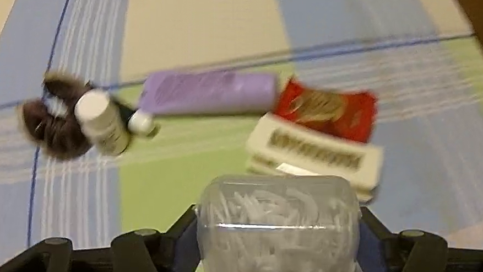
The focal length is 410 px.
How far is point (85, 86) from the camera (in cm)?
27.1
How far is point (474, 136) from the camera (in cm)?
30.1
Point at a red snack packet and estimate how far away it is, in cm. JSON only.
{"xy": [326, 109], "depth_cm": 28.0}
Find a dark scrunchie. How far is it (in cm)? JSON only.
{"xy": [55, 123], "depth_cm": 26.6}
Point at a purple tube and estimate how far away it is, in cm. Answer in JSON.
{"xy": [209, 92], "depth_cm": 29.6}
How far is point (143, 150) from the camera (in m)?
0.286
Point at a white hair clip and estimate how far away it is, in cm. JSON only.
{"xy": [316, 156], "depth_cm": 25.8}
